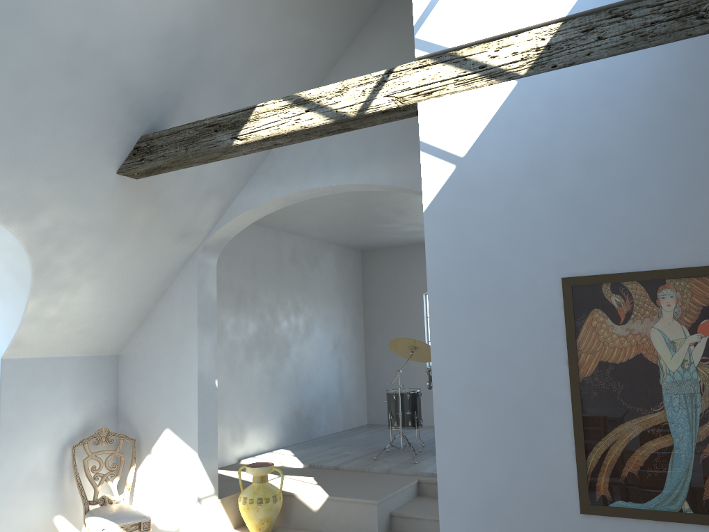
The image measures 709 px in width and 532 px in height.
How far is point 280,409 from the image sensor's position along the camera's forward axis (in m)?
8.24

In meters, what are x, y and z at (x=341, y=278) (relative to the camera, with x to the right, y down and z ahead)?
(-0.22, 0.21, 10.04)

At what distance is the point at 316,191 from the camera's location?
17.2 feet

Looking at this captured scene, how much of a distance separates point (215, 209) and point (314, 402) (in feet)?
14.4

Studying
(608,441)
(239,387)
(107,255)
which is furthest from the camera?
(239,387)

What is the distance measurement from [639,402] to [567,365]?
0.33 metres

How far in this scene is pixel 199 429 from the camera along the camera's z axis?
5475mm

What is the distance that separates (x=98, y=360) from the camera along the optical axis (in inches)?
229

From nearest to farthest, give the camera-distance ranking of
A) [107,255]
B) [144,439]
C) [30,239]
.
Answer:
[30,239], [107,255], [144,439]

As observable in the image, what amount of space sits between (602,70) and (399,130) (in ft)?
6.81

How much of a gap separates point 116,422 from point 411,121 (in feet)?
13.0

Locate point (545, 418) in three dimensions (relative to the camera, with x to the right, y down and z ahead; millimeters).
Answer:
(877, 700, 2839)

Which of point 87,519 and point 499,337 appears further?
point 87,519

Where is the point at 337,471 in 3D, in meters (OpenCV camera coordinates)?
(-0.18, 2.22, 6.65)

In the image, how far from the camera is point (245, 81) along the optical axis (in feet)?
15.1

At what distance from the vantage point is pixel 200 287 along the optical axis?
5659 mm

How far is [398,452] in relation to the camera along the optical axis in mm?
7522

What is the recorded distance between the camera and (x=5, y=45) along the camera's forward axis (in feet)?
10.9

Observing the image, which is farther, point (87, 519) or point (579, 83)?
point (87, 519)

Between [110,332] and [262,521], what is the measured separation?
7.24 ft

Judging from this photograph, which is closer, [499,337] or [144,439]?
[499,337]

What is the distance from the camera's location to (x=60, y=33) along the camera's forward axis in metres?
3.48

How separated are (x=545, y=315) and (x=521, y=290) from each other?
0.54 feet
